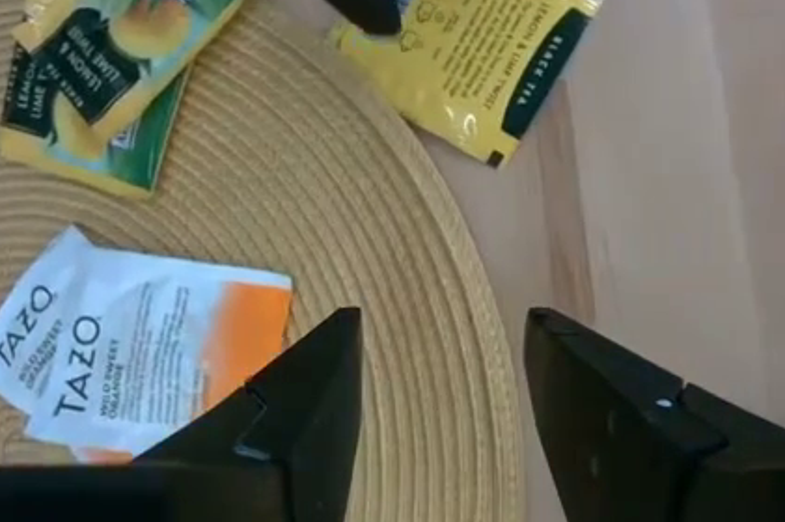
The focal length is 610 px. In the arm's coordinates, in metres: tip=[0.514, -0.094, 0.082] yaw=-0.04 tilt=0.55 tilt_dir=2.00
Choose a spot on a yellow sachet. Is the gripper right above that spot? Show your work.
Yellow sachet: pixel (468, 66)
Where the gripper would land: (501, 331)
Gap right in the picture ≈ -0.007 m
Gap up in the picture ≈ 0.084 m
Picture right, in the arm's axes = (cos(yaw), sin(yaw)) = (cos(-0.04), sin(-0.04)) = (0.999, -0.040)
Picture up, in the arm's axes = (-sin(yaw), cos(yaw)) = (0.040, 0.999)
Move = gap right × picture right + gap up × picture up = -0.007 × (0.999, -0.040) + 0.084 × (0.040, 0.999) = (-0.004, 0.084) m
Target = tip + move = (0.514, -0.094) + (-0.004, 0.084) = (0.510, -0.010) m
Distance to move = √((-0.004)² + 0.084²) = 0.084 m
Lined up (within 0.02 m)? 0.084 ≥ 0.02, so no
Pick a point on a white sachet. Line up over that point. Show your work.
White sachet: pixel (10, 355)
Where the gripper would land: (501, 331)
Gap right in the picture ≈ -0.175 m
Gap up in the picture ≈ -0.010 m
Picture right, in the arm's axes = (cos(yaw), sin(yaw)) = (cos(-0.04), sin(-0.04)) = (0.999, -0.040)
Picture up, in the arm's axes = (-sin(yaw), cos(yaw)) = (0.040, 0.999)
Move = gap right × picture right + gap up × picture up = -0.175 × (0.999, -0.040) + (-0.010) × (0.040, 0.999) = (-0.175, -0.003) m
Target = tip + move = (0.514, -0.094) + (-0.175, -0.003) = (0.339, -0.097) m
Distance to move = √((-0.175)² + (-0.003)²) = 0.175 m
Already lined up (within 0.02 m)? 0.175 ≥ 0.02, so no
